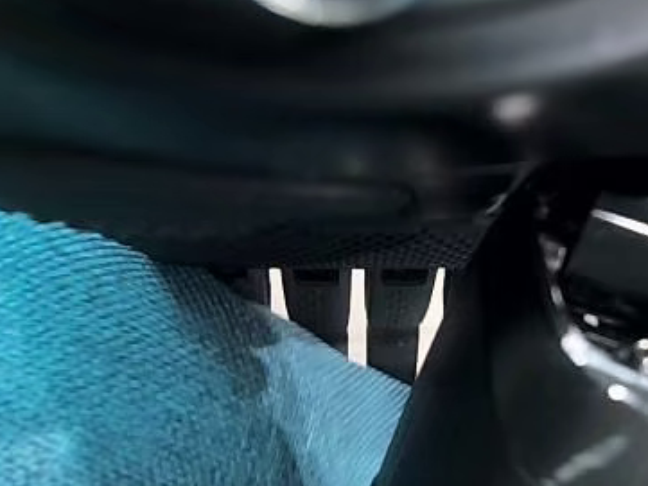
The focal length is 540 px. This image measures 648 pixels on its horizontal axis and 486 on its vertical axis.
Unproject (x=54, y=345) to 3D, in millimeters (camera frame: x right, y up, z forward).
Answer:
(-37, -15, 78)

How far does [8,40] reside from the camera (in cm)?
5.3

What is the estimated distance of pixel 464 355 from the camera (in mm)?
64

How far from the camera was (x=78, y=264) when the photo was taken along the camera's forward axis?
8.6 cm

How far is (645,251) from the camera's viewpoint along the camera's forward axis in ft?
0.191

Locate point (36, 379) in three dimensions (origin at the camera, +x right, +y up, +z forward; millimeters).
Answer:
(-40, -19, 79)

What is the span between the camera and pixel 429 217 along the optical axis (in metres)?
0.067

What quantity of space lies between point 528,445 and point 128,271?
2.49 inches

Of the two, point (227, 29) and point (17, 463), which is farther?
point (17, 463)

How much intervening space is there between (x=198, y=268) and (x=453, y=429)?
0.163ft

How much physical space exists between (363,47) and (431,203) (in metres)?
0.020

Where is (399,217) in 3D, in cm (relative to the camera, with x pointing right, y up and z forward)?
(0.9, 0.3, 6.7)

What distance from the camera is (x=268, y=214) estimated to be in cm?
6.7

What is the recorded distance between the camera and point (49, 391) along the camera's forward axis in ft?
0.258

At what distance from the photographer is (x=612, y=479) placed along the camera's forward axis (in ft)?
0.164

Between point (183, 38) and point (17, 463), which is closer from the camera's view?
point (183, 38)

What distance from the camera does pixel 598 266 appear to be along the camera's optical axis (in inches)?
2.34

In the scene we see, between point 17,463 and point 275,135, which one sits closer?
point 275,135

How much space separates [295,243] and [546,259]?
35mm

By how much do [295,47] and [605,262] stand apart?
1.58 inches
